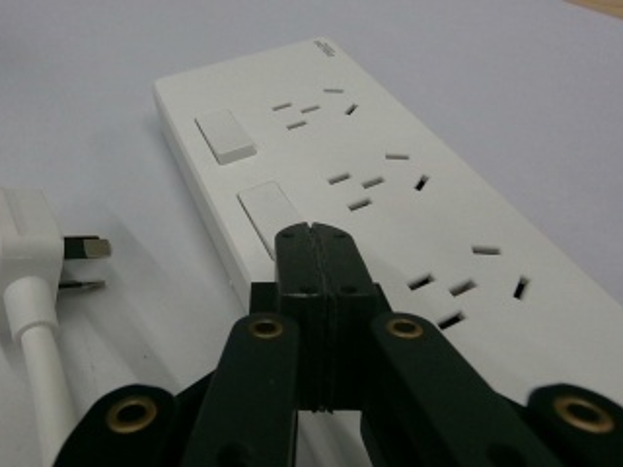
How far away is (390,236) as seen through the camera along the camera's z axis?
12.6cm

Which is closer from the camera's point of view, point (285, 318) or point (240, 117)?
point (285, 318)

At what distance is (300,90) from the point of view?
0.170m

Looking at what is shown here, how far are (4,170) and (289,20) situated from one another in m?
0.181

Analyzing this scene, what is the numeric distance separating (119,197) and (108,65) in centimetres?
10.3

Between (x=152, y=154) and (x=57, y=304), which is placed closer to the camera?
(x=57, y=304)

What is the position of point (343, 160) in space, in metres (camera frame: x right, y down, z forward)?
(0.011, -0.025, 0.145)

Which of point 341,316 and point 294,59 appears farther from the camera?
point 294,59

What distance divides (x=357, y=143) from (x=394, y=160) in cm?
1.5

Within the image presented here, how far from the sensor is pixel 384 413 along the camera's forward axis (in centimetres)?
6.7

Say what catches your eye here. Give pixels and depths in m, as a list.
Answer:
- rocker switch (271,209): 0.130 m

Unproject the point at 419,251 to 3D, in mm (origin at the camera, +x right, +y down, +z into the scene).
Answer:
(30, 5, 123)

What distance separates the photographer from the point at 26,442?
0.107 meters

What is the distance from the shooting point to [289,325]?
7.0cm

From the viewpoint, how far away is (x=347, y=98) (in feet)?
0.551

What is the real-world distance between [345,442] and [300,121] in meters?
0.113

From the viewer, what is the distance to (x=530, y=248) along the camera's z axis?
0.126 meters

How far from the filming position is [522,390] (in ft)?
0.326
